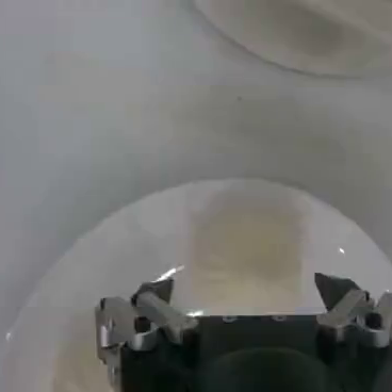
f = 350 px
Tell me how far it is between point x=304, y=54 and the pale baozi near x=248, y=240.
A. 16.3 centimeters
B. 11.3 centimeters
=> A. 16.3 centimeters
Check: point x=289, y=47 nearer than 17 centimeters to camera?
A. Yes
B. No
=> B. No
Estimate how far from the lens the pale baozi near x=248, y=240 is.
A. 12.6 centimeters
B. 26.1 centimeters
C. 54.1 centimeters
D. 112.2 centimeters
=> B. 26.1 centimeters
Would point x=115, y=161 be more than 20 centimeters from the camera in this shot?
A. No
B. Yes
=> B. Yes
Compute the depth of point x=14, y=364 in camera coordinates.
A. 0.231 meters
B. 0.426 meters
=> A. 0.231 meters
